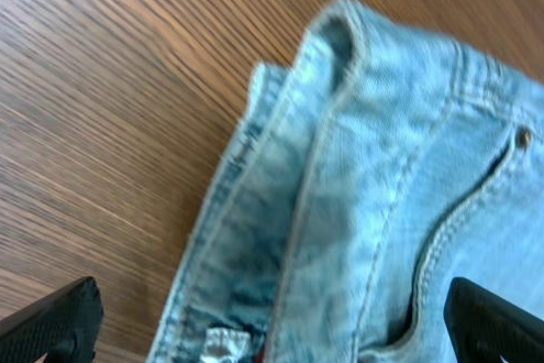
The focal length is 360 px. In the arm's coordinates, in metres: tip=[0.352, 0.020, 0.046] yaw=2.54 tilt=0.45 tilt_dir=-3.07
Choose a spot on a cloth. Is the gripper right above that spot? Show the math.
Cloth: pixel (415, 173)
Where the gripper would land: (224, 226)
Error right in the picture ≈ 0.097 m
Error up in the picture ≈ 0.018 m
Picture right, in the arm's axes = (cos(yaw), sin(yaw)) = (cos(2.54), sin(2.54)) = (-0.824, 0.566)
Picture up, in the arm's axes = (-sin(yaw), cos(yaw)) = (-0.566, -0.824)
Move = error right * picture right + error up * picture up = 0.097 * (-0.824, 0.566) + 0.018 * (-0.566, -0.824) = (-0.090, 0.040) m
Goal = tip + move = (0.352, 0.020) + (-0.090, 0.040) = (0.262, 0.060) m
Distance to move = sqrt((-0.090)^2 + 0.040^2) = 0.098 m
Lined up (within 0.02 m)? 0.098 >= 0.02, so no
